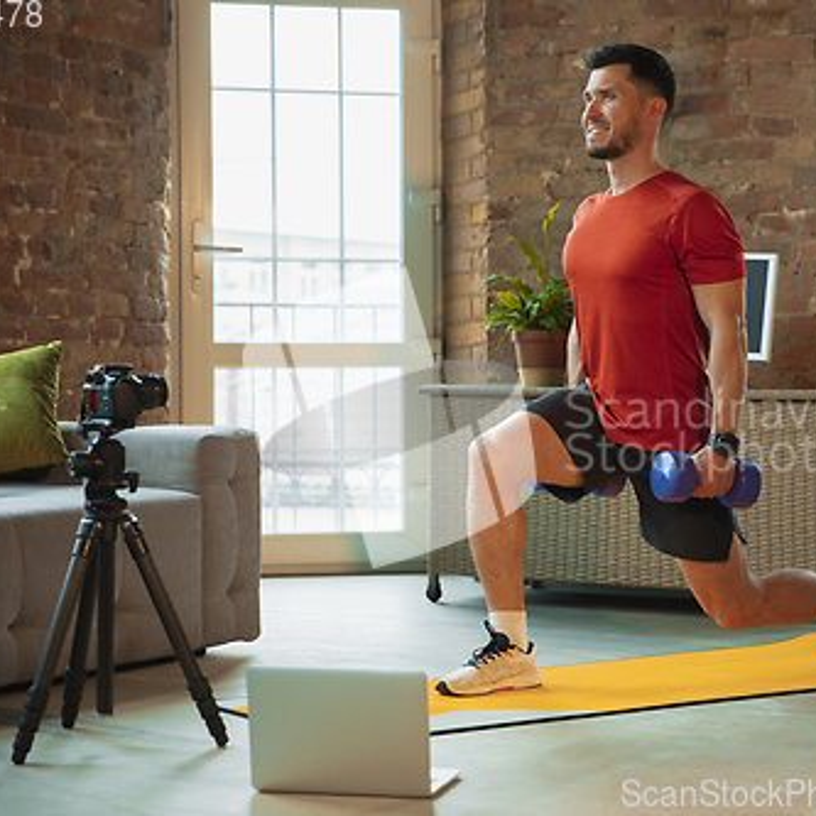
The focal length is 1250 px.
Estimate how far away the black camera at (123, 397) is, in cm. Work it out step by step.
Endpoints: (81, 397), (168, 397)
True size ≈ 16.4 cm
Size in the image = 168 − 81 = 87 px
Depth = focal length × true size / size in the image = 1250 × 16.4 / 87 = 235.6 cm
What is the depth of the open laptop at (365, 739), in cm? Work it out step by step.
Endpoints: (249, 761), (457, 769)
True size ≈ 34.7 cm
Size in the image = √((457 − 249)² + (769 − 761)²) = 208 px
Depth = focal length × true size / size in the image = 1250 × 34.7 / 208 = 208.5 cm
